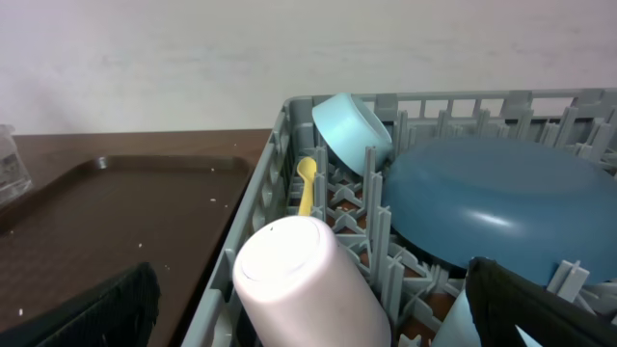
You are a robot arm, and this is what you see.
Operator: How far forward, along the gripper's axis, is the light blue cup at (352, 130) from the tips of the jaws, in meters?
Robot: 0.268
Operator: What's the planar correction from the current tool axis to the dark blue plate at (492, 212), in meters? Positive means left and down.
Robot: (-0.131, 0.046)
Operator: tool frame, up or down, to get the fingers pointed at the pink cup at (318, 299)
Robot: down
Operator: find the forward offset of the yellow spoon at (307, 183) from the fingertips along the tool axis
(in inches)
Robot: 11.1
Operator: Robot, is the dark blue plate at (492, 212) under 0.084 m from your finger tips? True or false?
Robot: False
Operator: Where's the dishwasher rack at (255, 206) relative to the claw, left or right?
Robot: left
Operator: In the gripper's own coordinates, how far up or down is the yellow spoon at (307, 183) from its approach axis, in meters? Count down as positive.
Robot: 0.106
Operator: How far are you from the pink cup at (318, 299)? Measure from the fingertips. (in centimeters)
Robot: 5.5
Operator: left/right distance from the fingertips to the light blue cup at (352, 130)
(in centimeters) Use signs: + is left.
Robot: -5.1
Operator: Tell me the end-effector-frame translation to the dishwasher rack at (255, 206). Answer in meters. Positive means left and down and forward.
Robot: (0.042, 0.061, 0.150)
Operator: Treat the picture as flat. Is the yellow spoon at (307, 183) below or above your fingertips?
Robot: Above
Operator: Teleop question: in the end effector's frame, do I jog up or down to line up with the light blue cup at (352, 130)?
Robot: down
